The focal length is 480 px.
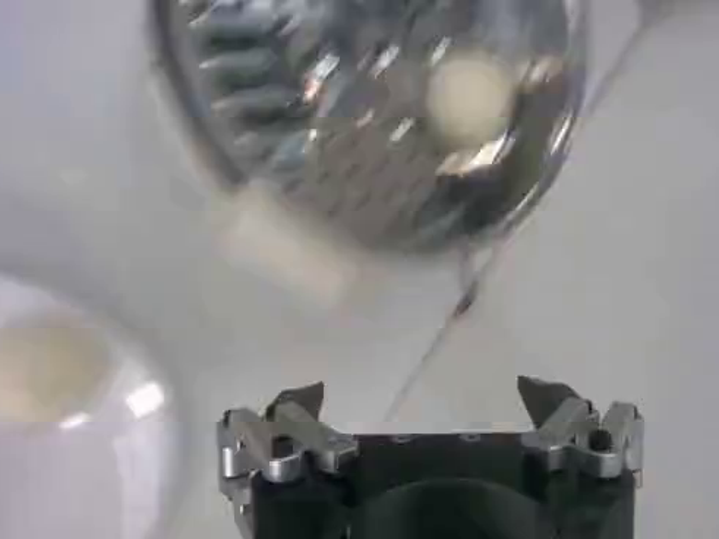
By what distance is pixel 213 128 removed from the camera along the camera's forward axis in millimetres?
293

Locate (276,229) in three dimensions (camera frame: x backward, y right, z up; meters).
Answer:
(-0.476, -0.080, 0.039)

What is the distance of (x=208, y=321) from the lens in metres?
0.45

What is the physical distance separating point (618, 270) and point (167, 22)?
0.46 meters

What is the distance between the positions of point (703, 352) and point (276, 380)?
390mm

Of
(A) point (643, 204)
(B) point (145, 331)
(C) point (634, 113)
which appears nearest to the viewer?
(B) point (145, 331)

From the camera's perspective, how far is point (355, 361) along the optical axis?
1.728 feet

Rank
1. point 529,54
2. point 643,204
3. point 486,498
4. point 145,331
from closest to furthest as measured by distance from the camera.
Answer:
point 486,498 < point 529,54 < point 145,331 < point 643,204

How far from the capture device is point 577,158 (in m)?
0.64

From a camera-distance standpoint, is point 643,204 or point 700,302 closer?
point 700,302

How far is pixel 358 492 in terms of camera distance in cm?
11.6

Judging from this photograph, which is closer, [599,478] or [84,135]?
[599,478]

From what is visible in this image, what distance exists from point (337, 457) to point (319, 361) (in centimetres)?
38.9

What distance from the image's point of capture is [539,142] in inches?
13.90

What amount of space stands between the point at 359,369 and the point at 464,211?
251mm

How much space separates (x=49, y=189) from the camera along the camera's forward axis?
0.39m

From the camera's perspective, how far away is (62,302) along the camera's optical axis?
1.269ft

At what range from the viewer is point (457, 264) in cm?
58.4

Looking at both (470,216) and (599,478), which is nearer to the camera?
(599,478)

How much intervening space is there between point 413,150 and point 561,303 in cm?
26.6

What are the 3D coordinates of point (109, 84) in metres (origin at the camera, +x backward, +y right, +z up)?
(-0.402, -0.200, 0.149)

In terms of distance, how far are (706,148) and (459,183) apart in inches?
13.43

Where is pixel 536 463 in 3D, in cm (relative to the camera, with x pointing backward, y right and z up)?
(-12.0, 4.6, -5.1)
